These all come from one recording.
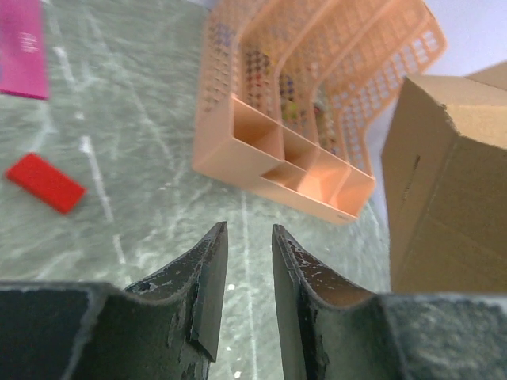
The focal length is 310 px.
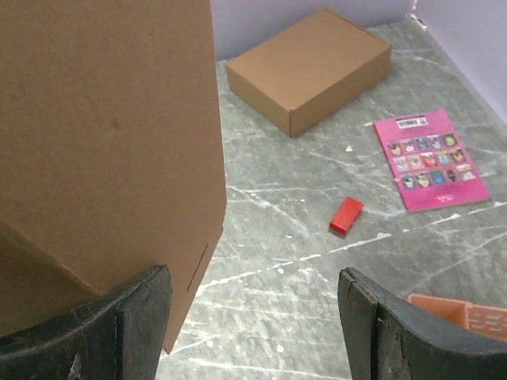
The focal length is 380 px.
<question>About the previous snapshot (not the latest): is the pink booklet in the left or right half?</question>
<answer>left</answer>
